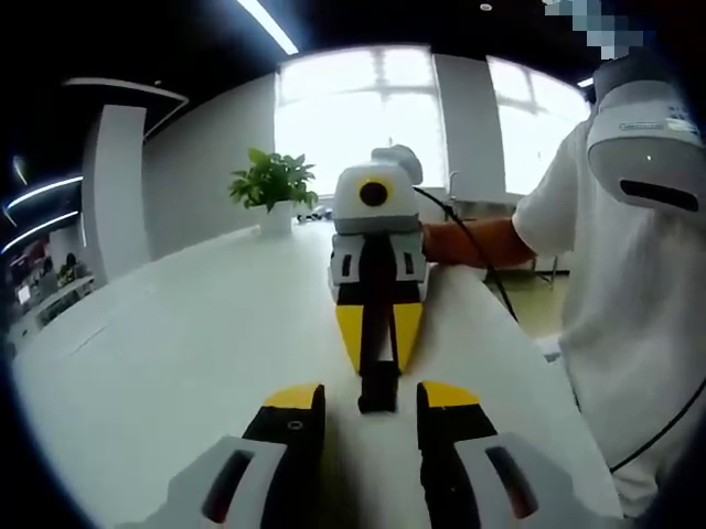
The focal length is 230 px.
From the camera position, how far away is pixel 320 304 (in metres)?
0.255

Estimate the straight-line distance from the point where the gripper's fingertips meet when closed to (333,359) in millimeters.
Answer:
47

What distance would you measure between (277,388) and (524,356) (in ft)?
0.590

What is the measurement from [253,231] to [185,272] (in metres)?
0.649

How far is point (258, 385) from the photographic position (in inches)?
5.48

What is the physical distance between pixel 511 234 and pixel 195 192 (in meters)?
3.020

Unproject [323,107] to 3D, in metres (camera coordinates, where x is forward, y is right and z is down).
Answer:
(1.917, -0.404, -1.730)

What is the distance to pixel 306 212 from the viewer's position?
1.293 m

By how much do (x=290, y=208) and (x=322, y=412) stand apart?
87.9 cm

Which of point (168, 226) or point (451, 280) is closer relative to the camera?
point (451, 280)

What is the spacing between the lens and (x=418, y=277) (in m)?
0.184

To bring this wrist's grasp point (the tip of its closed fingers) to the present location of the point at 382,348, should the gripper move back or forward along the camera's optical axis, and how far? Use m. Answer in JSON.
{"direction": "forward", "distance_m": 0.049}

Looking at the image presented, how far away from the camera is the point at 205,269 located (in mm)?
451

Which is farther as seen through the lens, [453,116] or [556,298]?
[453,116]

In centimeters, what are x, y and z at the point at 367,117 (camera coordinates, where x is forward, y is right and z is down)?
(192.2, 4.5, -156.6)

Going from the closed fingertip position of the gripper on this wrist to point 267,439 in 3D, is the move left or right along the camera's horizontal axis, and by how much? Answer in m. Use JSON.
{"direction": "left", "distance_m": 0.029}

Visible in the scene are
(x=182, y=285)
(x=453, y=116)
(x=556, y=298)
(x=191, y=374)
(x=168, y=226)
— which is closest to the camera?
(x=191, y=374)

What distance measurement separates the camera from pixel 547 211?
220 millimetres

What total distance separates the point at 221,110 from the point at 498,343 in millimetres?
3125

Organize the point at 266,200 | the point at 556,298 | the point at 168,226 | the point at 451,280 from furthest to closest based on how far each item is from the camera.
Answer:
the point at 168,226 > the point at 556,298 > the point at 266,200 > the point at 451,280

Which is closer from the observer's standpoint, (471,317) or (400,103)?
(471,317)

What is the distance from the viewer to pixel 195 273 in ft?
1.397

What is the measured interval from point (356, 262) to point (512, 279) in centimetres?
240.4

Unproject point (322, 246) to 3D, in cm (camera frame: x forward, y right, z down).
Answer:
(54.7, -9.6, -7.2)

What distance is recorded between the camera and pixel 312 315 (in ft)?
0.759

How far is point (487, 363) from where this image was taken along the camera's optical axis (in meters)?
0.142

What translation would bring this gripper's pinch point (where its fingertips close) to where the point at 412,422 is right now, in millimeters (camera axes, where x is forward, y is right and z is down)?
(-16, 29, 29)
